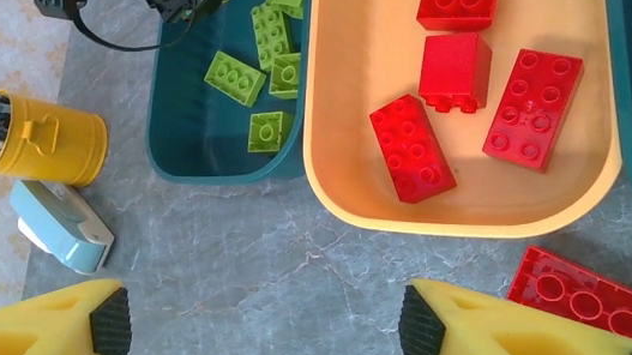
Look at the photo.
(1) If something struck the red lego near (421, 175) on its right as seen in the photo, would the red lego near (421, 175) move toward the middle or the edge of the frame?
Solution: The middle.
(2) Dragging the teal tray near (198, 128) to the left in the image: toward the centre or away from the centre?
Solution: Away from the centre.
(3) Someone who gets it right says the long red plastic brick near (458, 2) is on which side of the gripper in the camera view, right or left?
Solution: Right.
